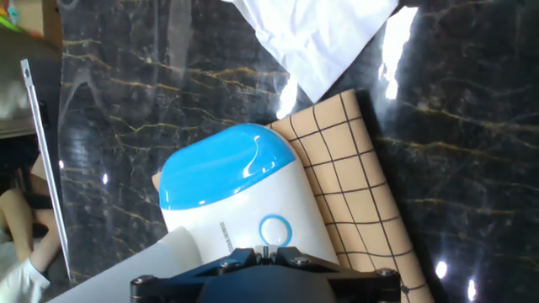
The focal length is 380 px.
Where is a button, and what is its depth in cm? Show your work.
Location: (275, 231)
Endpoints: (259, 230), (290, 230)
Span in pixels = 290 - 259 = 31 px
Real span ~ 2.4 cm
Distance from the camera = focal length * real span / span in pixels = 380 * 2.4 / 31 = 29.4 cm
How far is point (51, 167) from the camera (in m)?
0.575
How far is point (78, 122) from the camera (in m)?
0.444
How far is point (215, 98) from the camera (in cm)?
33.3
